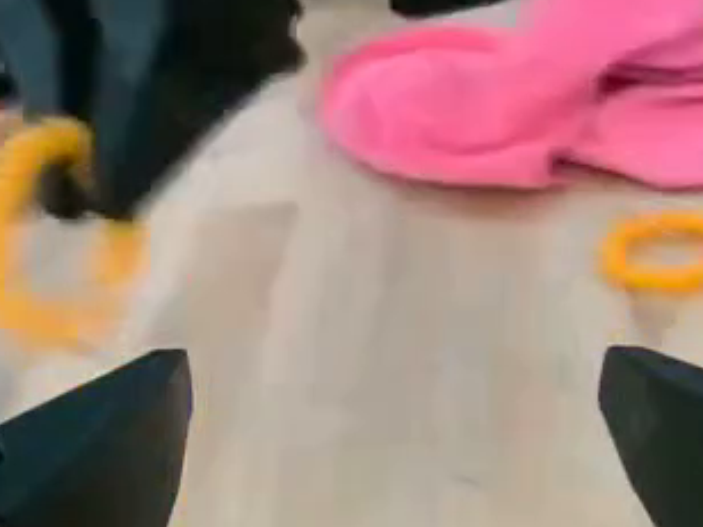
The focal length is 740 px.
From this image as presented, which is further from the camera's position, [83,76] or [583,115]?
[583,115]

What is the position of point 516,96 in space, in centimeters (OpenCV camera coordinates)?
(7.9, -8.1, 36.2)

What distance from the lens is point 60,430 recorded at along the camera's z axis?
0.073 meters

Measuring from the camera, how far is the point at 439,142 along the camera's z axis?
37.0cm

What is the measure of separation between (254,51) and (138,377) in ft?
0.429

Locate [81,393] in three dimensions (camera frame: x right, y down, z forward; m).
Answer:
(-0.032, 0.015, 0.084)

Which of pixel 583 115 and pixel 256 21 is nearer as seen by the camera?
pixel 256 21

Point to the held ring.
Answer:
(44, 263)

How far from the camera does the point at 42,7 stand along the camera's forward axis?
182 mm

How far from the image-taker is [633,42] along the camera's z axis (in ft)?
1.178

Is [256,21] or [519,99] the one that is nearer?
[256,21]

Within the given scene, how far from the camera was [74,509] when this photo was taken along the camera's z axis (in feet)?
0.224

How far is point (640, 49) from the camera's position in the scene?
0.361 metres

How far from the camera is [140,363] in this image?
0.312ft

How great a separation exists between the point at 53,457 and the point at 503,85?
1.094 feet

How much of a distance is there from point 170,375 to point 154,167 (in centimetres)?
8.9

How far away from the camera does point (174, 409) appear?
98 mm

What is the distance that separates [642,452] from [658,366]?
12 millimetres
